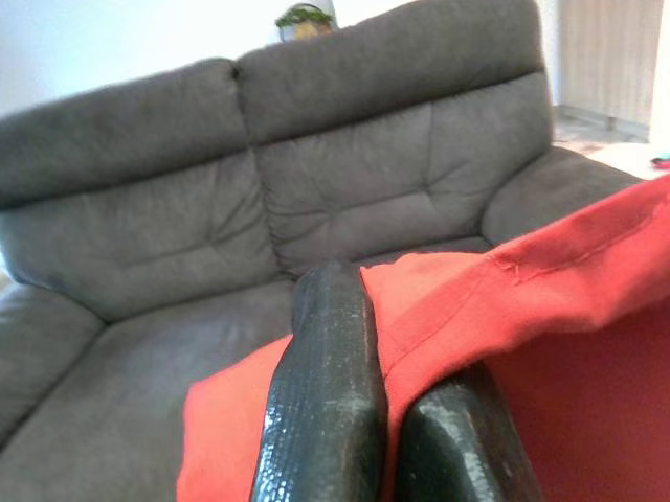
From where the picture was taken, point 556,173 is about 0.858 metres away.
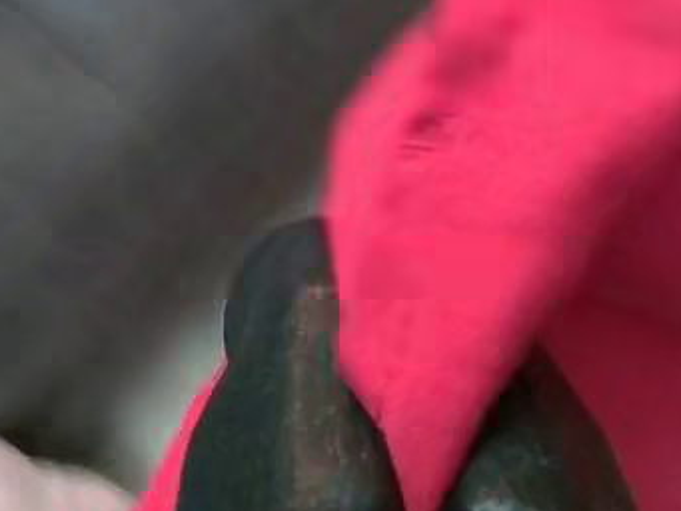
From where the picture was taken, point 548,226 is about 0.061 metres away.
